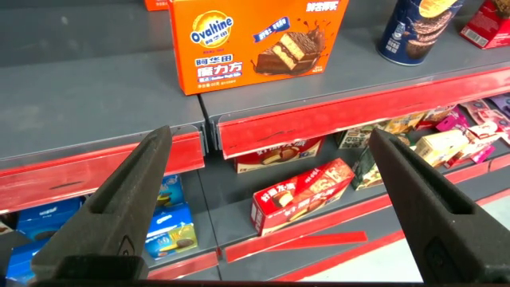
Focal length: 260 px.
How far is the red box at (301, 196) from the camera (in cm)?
57.9
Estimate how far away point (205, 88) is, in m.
0.28
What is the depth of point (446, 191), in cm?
8.3
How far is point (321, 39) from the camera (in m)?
0.28
